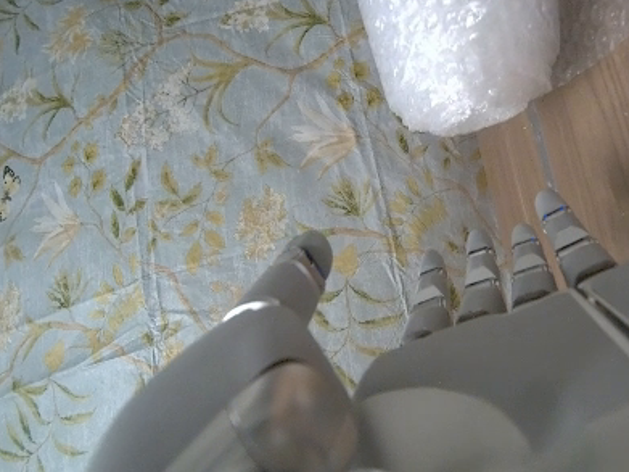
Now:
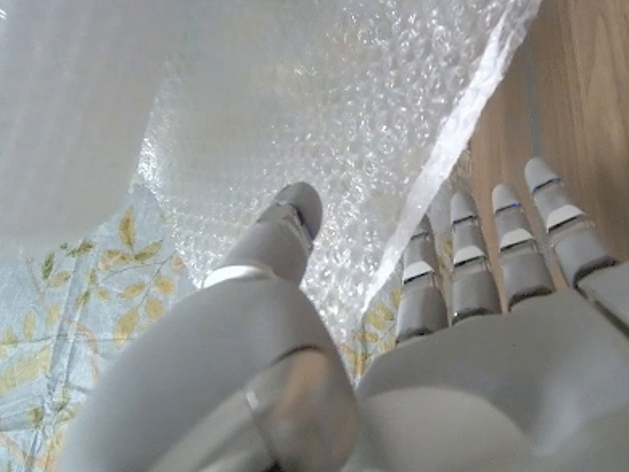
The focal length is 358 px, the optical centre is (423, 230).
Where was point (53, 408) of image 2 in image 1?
[159, 329]
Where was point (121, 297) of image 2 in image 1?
[182, 235]
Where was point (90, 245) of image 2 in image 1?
[143, 201]
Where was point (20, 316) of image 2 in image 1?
[108, 270]
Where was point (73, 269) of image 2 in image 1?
[136, 224]
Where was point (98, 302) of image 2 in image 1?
[165, 244]
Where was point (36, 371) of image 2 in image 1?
[136, 306]
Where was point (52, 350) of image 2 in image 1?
[142, 288]
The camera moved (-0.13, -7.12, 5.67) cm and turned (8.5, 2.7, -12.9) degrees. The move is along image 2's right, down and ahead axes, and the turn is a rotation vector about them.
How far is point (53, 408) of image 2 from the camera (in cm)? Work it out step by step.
Same point in image 1: (159, 329)
Lens distortion: small, but non-square pixels can throw off triangulation
Depth: about 38.8 cm
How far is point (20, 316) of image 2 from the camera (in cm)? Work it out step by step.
Same point in image 1: (108, 270)
Lens distortion: small, but non-square pixels can throw off triangulation
Depth: about 42.4 cm
